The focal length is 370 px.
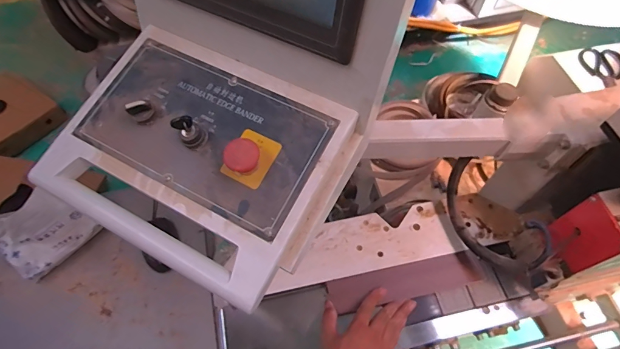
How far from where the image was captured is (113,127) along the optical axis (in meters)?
0.456

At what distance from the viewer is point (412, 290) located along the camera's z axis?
0.674 meters

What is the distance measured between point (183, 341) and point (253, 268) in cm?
36.5

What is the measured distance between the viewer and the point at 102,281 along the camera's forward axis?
2.300 feet

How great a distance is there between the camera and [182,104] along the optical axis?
457 millimetres

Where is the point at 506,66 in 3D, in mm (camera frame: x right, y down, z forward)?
(559, -308, 1058)

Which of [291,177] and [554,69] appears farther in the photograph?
[554,69]

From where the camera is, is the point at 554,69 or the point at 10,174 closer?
the point at 554,69

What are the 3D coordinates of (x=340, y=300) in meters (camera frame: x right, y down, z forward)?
(0.054, 0.222, 0.653)

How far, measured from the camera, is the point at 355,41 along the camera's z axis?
0.374 m

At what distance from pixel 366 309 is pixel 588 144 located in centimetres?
44.2

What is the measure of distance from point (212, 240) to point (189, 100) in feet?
1.224

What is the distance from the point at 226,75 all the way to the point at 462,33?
2.152 meters

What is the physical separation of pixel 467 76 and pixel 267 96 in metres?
0.957

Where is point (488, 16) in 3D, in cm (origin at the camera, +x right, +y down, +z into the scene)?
(103.3, -91.7, 214.7)

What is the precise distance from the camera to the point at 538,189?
718 mm

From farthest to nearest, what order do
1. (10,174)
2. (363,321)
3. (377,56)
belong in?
(10,174) > (363,321) > (377,56)

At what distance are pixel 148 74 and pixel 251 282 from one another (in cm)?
29.8

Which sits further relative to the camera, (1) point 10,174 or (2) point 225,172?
(1) point 10,174

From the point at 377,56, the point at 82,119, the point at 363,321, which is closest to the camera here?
the point at 377,56

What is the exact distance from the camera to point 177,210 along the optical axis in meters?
0.412

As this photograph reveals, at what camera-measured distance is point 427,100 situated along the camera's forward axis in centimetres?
122.9

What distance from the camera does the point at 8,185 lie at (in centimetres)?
163.2
